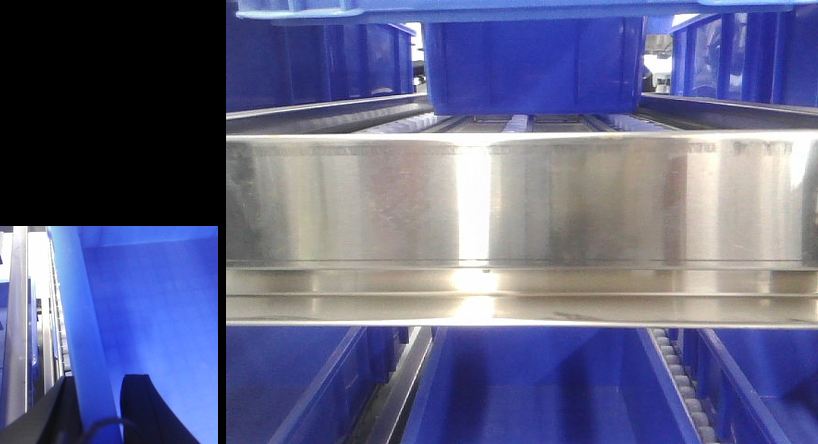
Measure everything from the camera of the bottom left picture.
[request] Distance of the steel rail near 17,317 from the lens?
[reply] Approximately 0.374 m.
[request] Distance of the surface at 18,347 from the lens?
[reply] I'd say 0.348 m.
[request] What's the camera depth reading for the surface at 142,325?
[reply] 0.293 m or so.
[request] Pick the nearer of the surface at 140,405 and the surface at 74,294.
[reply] The closer one is the surface at 140,405.
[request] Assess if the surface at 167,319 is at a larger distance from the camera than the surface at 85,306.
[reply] yes
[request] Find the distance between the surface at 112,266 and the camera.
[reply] About 0.317 m from the camera.
